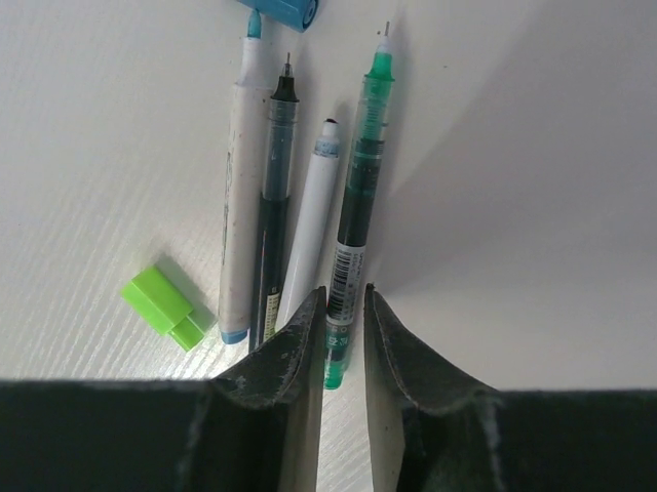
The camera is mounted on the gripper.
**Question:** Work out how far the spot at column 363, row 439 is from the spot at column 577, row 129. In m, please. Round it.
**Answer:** 0.14 m.

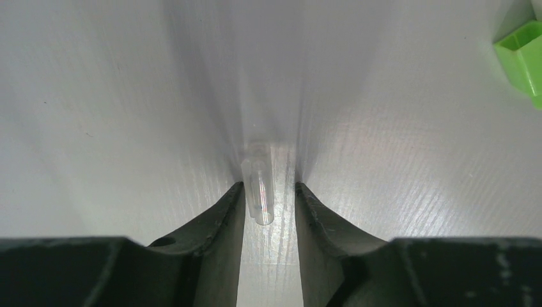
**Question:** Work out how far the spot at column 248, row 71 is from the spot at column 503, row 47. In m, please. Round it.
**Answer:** 0.09 m.

